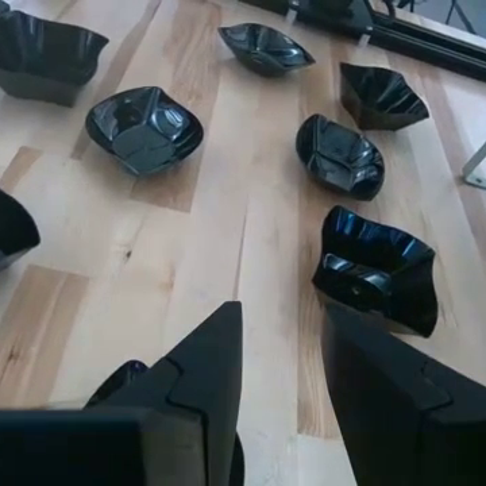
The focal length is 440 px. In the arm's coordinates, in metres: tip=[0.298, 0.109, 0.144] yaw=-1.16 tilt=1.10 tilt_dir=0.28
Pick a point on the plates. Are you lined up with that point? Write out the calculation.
Plates: pixel (143, 128)
Going straight down, the gripper lands at: (185, 479)
Gap right in the image: about -0.060 m
Gap up in the image: about 0.244 m
Image right, in the arm's axes = (cos(yaw), sin(yaw)) = (cos(-1.16), sin(-1.16)) = (0.399, -0.917)
Image up, in the arm's axes = (-sin(yaw), cos(yaw)) = (0.917, 0.399)
Move = gap right * image right + gap up * image up = -0.060 * (0.399, -0.917) + 0.244 * (0.917, 0.399) = (0.200, 0.152) m
Goal = tip + move = (0.298, 0.109) + (0.200, 0.152) = (0.498, 0.261) m
Length of the move = sqrt(0.200^2 + 0.152^2) = 0.251 m
Lined up (within 0.02 m)? 0.251 >= 0.02, so no
